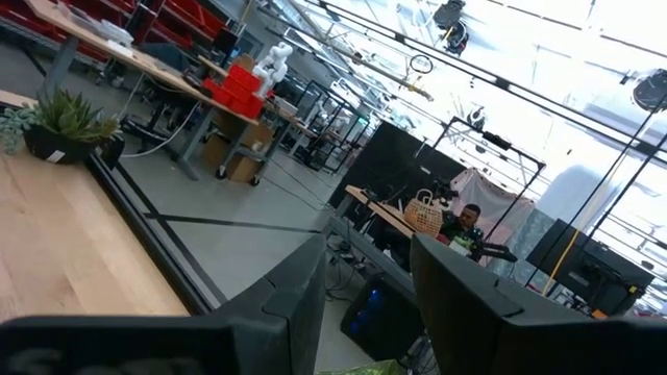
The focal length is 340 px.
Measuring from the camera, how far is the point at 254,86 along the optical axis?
3070 mm

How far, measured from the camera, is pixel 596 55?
280.8cm

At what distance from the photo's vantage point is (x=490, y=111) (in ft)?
12.376

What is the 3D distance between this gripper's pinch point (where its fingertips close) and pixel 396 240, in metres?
2.702

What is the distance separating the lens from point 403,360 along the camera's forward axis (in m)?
2.217

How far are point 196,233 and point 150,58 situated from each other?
1.449m

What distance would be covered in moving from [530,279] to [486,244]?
0.382 metres

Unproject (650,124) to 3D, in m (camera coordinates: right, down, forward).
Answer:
(2.553, -0.523, 2.688)

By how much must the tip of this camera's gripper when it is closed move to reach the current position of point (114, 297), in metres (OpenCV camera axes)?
(-0.265, 0.106, 0.274)

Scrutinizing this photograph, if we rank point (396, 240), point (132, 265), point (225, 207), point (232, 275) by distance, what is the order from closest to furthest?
1. point (132, 265)
2. point (232, 275)
3. point (396, 240)
4. point (225, 207)

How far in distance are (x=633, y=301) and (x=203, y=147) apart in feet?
12.646

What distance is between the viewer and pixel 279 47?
3268 millimetres

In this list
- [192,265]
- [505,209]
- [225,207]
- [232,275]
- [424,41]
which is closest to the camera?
[192,265]

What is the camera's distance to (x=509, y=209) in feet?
10.771

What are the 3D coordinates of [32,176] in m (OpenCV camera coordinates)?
(-0.439, -0.018, 0.482)

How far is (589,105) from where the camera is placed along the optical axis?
3.163 m

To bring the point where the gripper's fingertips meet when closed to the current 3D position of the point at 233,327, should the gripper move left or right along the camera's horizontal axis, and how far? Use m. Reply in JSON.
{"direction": "left", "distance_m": 0.021}

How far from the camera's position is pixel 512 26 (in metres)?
3.121

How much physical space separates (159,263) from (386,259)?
222.6 cm

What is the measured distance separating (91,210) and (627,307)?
2725 mm

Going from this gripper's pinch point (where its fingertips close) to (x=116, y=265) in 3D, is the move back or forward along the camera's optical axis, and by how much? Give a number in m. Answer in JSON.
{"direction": "forward", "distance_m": 0.319}

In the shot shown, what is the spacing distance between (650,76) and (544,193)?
1.229 meters

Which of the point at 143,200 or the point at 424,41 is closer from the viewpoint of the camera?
the point at 143,200

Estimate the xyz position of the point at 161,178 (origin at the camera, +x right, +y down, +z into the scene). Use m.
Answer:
(-1.421, -0.085, 2.728)

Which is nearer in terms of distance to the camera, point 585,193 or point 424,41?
point 585,193

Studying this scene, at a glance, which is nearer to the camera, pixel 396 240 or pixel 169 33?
pixel 396 240

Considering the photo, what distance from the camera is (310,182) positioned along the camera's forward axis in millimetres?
5324
